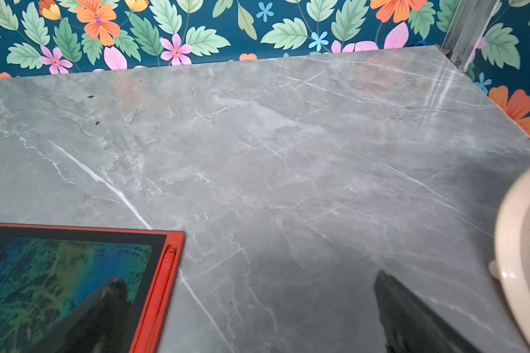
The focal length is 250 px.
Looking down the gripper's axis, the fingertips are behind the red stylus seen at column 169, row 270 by 7.9 cm.
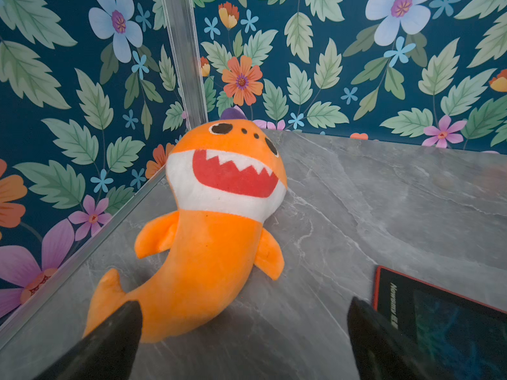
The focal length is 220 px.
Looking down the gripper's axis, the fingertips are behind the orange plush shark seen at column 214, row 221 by 8.1 cm.
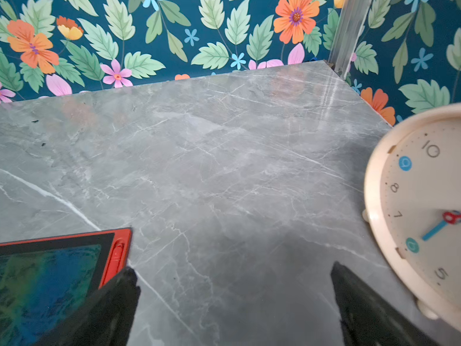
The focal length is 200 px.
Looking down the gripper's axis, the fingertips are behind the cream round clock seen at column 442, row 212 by 5.0 cm.
